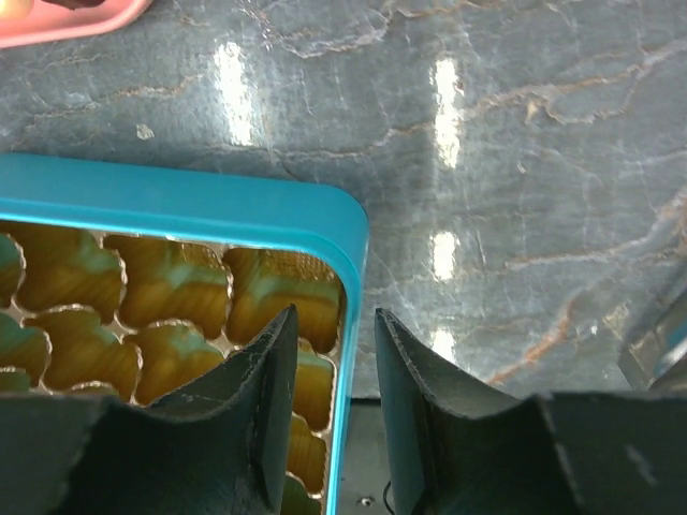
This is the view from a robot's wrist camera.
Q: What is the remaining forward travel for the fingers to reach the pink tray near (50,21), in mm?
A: Moving straight along its axis, the tool tip reaches the level of the pink tray near (50,21) after 90 millimeters.
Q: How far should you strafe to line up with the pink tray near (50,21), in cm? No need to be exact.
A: With respect to the gripper tips, the lateral displacement of the pink tray near (50,21) is 11 centimeters left.
